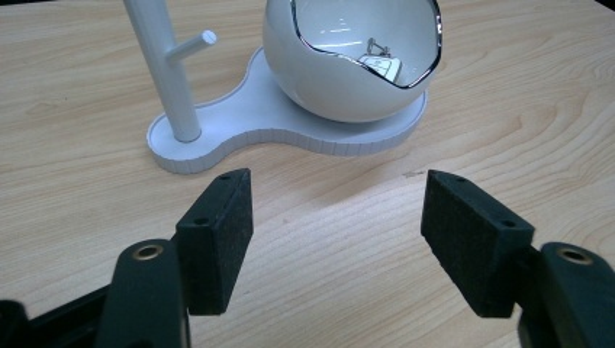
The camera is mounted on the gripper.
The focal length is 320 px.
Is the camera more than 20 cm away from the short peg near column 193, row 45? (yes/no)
no
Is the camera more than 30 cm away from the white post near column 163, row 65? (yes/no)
no
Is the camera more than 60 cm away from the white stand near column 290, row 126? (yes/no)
no
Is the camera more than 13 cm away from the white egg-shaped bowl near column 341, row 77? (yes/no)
yes
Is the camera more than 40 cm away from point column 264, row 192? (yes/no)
no
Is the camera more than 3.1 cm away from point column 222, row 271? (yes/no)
yes
